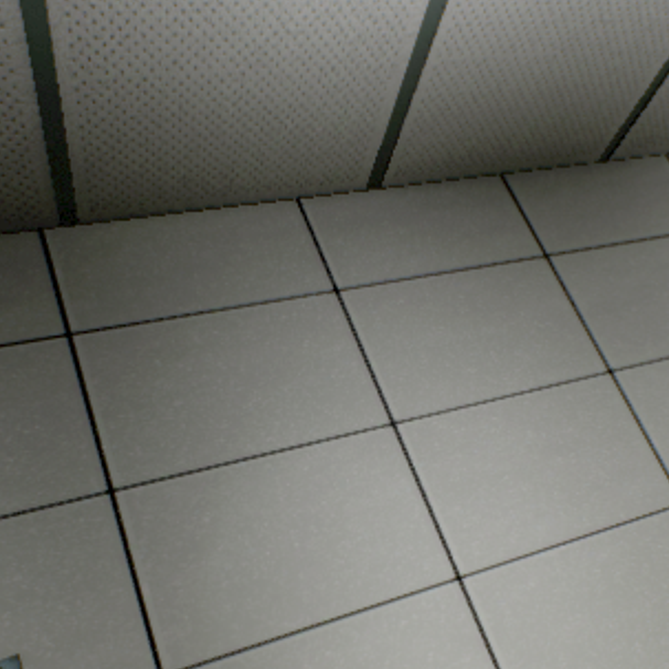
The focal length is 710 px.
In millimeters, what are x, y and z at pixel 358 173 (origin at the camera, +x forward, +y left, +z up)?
(2474, -80, 503)

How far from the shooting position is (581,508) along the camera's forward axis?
6.70ft

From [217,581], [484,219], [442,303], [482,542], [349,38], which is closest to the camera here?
[217,581]

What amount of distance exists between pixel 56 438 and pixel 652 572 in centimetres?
171

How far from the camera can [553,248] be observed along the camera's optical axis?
263 cm

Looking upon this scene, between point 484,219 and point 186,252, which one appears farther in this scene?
point 484,219

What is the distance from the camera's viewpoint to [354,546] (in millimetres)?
1822

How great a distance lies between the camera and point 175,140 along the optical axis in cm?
209

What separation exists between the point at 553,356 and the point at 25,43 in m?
1.69

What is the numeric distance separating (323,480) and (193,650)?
57cm

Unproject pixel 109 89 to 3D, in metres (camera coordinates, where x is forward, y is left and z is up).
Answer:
(1.89, 0.56, 0.58)

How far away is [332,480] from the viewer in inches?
75.6

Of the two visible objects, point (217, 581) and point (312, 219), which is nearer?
point (217, 581)

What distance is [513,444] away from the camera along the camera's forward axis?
2117mm

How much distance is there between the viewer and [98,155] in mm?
2036

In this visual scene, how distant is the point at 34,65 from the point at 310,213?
37.0 inches

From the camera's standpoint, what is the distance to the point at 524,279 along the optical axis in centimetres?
251

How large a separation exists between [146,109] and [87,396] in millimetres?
762

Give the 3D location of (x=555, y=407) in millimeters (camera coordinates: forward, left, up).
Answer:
(2232, -700, -244)

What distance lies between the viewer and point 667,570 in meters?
1.98

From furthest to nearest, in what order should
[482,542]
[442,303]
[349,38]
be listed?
[442,303] > [349,38] > [482,542]

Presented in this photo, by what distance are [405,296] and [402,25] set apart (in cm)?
75
